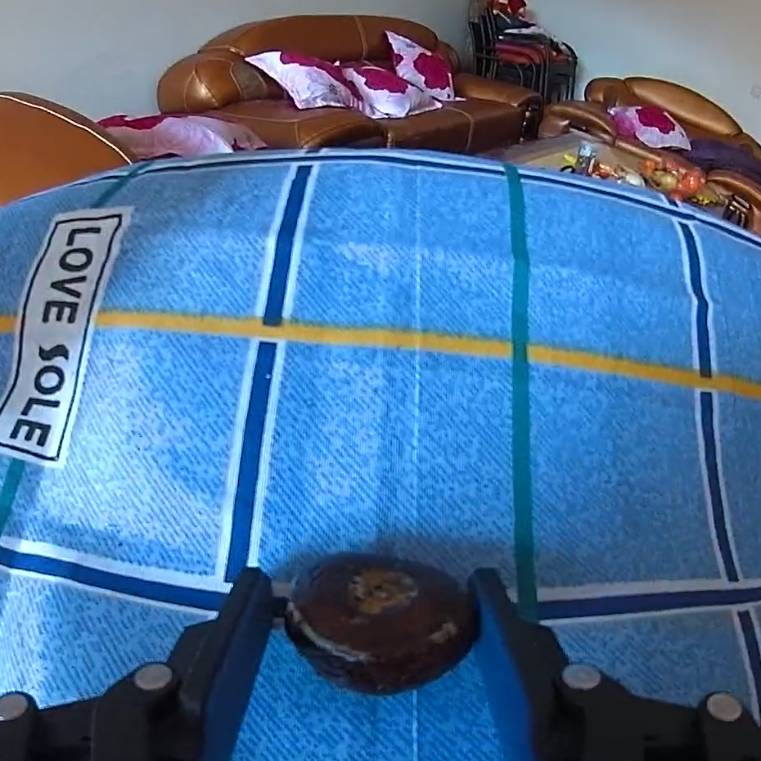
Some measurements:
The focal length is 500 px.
gripper aperture needed for the dark brown round fruit at (379, 624)? Report lengths in m. Answer: 0.040
The blue cloth at (297, 388) and the dark brown round fruit at (379, 624): distance? Report lengths in m. Answer: 0.076
Let me know the depth of the dark brown round fruit at (379, 624). Report lengths in m. Answer: 0.097
